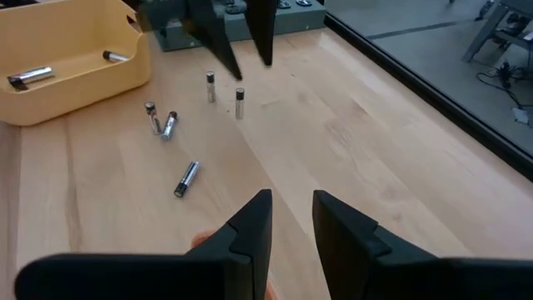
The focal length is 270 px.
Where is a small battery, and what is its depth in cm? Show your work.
Location: (191, 171)
Opposite edges: (177, 196), (197, 162)
Size in pixels = sqrt((197 - 177)^2 + (196 - 162)^2) = 39 px
Actual size ≈ 4.4 cm
Distance = focal length * actual size / size in pixels = 270 * 4.4 / 39 = 30.5 cm
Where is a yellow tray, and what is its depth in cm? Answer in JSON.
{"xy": [58, 33], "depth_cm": 37.8}
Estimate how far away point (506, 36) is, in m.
2.183
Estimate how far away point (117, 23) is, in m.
0.401
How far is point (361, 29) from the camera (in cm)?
254.5
